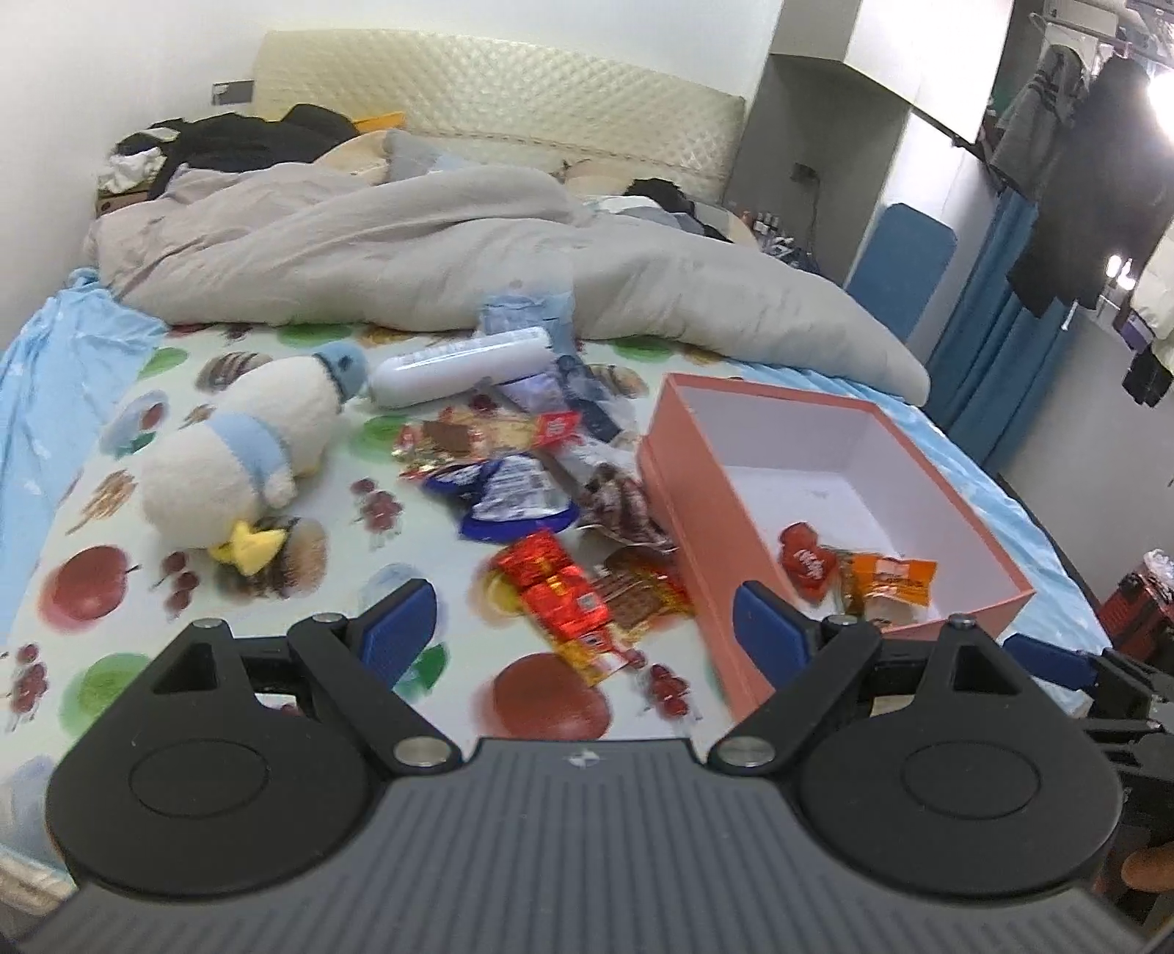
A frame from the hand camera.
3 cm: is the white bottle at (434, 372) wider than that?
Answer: Yes.
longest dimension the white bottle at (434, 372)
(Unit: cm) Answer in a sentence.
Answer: Along its longest axis, the white bottle at (434, 372) measures 21.7 cm.
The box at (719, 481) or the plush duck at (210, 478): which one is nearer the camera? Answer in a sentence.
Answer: Out of the box at (719, 481) and the plush duck at (210, 478), closest to the camera is the plush duck.
